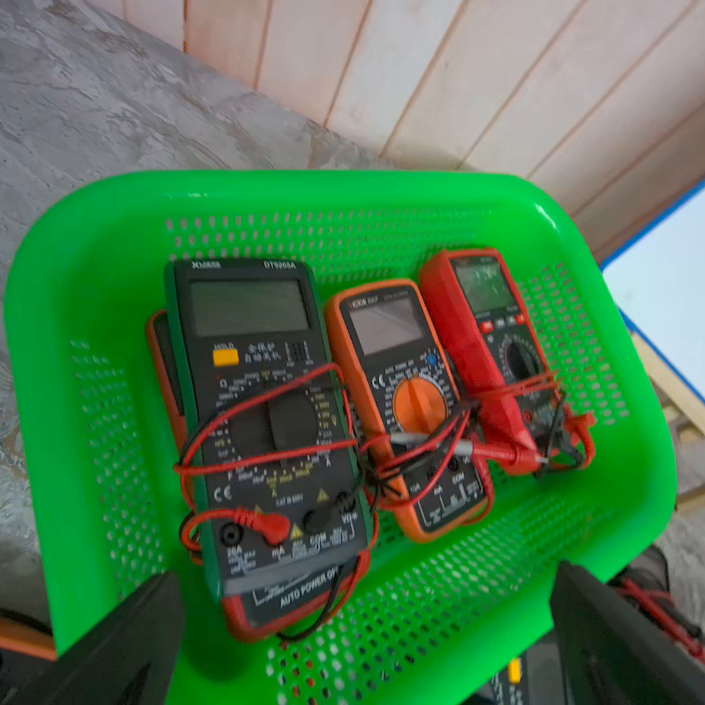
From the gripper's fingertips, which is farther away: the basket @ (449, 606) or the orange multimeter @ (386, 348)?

the orange multimeter

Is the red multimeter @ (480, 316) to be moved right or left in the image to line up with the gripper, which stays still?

left

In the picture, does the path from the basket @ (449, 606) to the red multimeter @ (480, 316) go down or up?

up

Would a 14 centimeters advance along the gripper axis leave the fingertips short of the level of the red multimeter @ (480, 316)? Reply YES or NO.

YES

